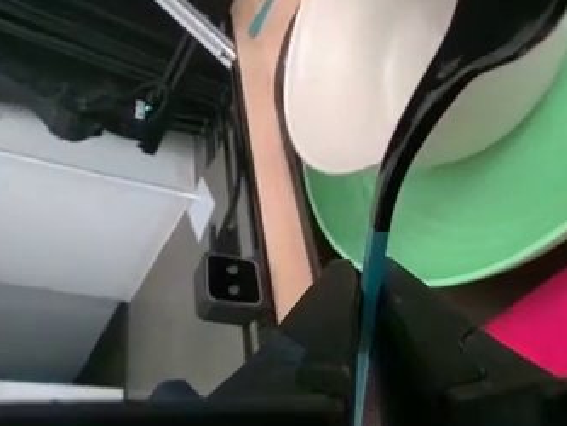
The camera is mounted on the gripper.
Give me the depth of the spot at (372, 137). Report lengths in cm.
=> Roughly 29.5 centimeters.
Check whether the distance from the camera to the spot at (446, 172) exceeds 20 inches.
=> No.
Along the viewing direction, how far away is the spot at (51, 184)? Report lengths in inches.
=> Roughly 124.2 inches.
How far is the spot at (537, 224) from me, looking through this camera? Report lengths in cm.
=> Roughly 21.9 centimeters.
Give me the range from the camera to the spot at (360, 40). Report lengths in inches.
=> Roughly 12.7 inches.
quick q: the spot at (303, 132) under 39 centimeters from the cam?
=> Yes.
